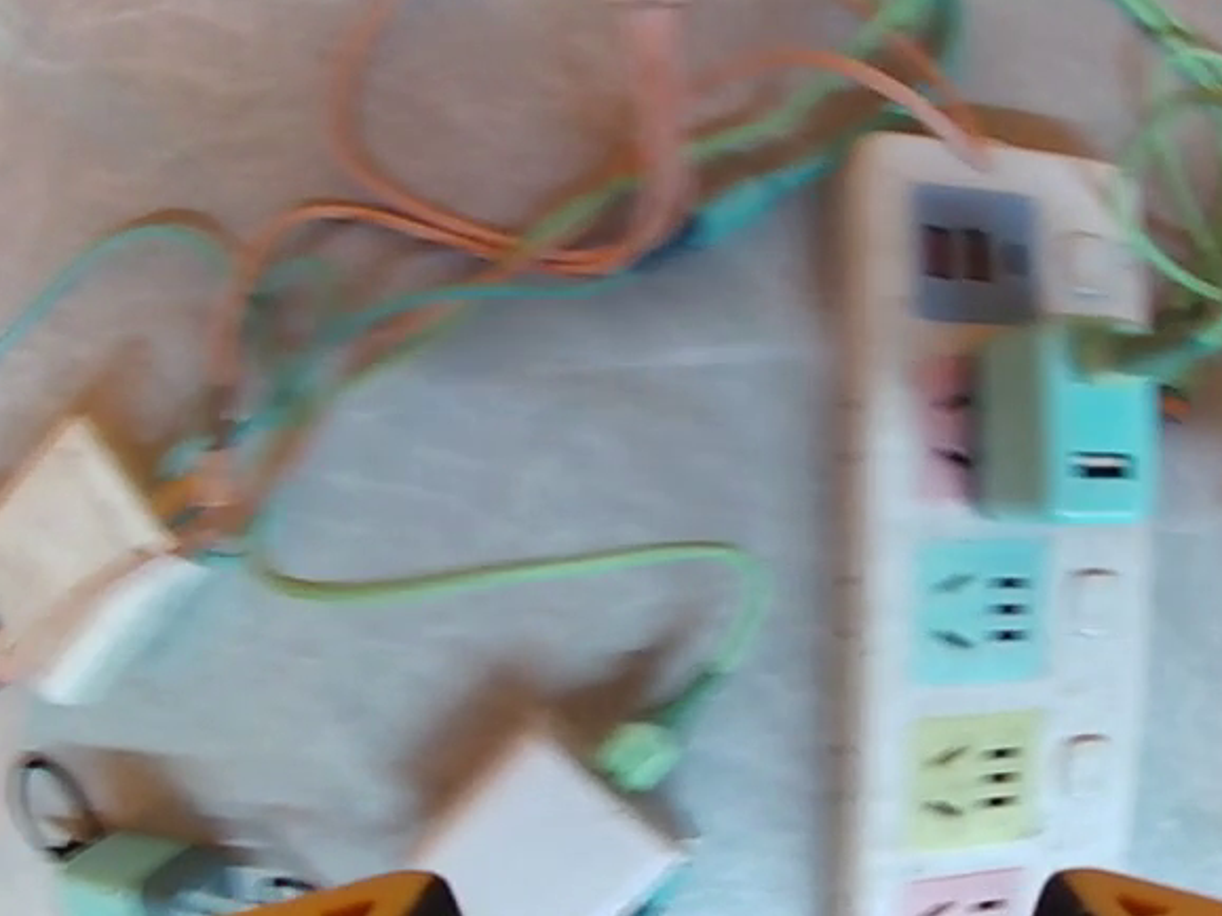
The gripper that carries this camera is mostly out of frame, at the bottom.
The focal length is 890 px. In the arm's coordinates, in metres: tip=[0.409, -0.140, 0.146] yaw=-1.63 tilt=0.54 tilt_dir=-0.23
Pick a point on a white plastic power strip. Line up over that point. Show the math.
White plastic power strip: pixel (993, 651)
Going straight down, the gripper lands at: (684, 686)
Offset right in the image: about 0.072 m
Offset up in the image: about 0.010 m
Image right, in the arm's axes = (cos(yaw), sin(yaw)) = (cos(-1.63), sin(-1.63)) = (-0.059, -0.998)
Image up, in the arm's axes = (-sin(yaw), cos(yaw)) = (0.998, -0.059)
Move = offset right * image right + offset up * image up = 0.072 * (-0.059, -0.998) + 0.010 * (0.998, -0.059) = (0.006, -0.072) m
Target = tip + move = (0.409, -0.140) + (0.006, -0.072) = (0.415, -0.212) m
Length of the move = sqrt(0.006^2 + (-0.072)^2) = 0.072 m
Lined up before moving (within 0.02 m)? 0.072 >= 0.02, so no
